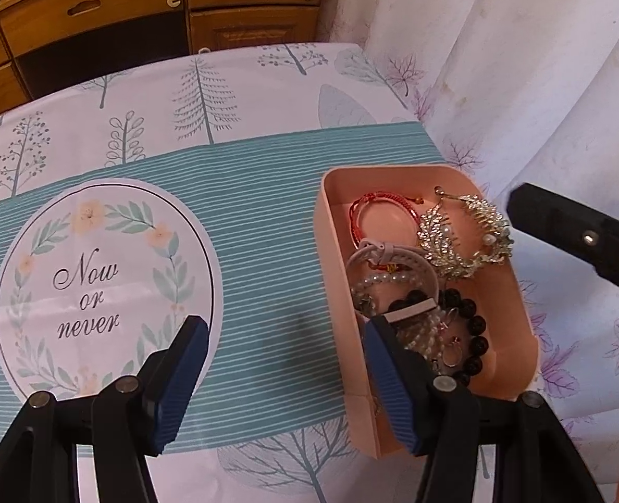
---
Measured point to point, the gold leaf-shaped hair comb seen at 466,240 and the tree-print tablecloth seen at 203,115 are 0.252 meters apart.
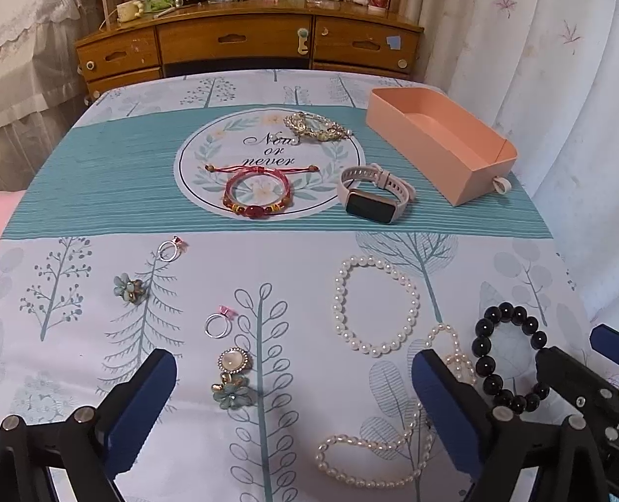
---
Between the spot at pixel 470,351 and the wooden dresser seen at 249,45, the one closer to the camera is the spot at pixel 470,351.
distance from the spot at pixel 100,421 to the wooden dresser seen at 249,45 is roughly 1.007 meters
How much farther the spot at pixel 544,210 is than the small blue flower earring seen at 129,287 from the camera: 0.189 meters.
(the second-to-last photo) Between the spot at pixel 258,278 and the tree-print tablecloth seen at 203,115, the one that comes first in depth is the spot at pixel 258,278.
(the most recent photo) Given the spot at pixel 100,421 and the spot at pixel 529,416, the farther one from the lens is the spot at pixel 529,416.
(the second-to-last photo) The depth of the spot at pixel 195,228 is 0.222 meters.
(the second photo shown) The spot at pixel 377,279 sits 0.223 meters from the camera.
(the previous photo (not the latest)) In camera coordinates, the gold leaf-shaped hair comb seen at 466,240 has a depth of 0.219 meters.
